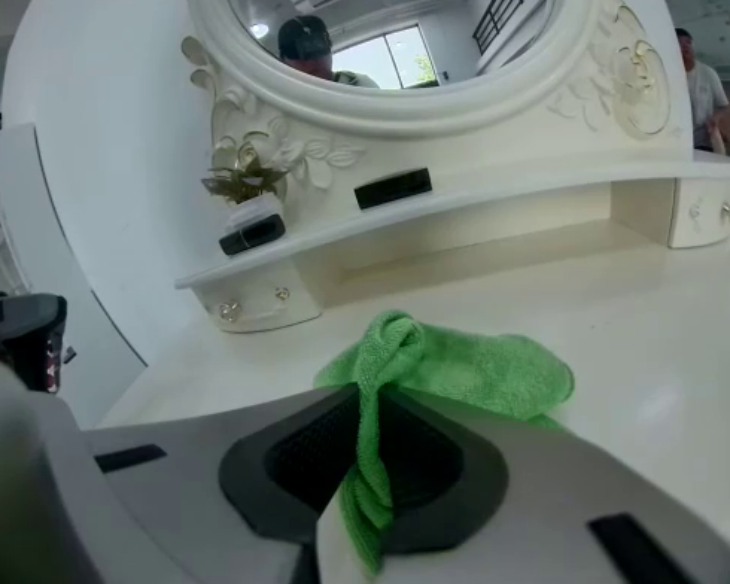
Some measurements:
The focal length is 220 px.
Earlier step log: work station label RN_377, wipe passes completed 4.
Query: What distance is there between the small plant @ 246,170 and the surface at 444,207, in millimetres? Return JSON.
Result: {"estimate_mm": 206}
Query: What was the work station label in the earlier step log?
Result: The work station label was RN_377.
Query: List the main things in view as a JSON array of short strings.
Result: ["green cloth", "gripper", "white dressing table", "mirror", "potted plant", "small drawers", "black rectangular objects", "people"]
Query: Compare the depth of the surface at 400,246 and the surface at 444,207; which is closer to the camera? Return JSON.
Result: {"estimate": "surface at 444,207"}
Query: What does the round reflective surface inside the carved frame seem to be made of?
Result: It seems to be made of mirrored glass.
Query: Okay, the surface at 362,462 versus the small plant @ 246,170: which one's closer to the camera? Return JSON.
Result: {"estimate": "surface at 362,462"}
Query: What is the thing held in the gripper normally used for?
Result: It is normally used for wiping and cleaning surfaces.
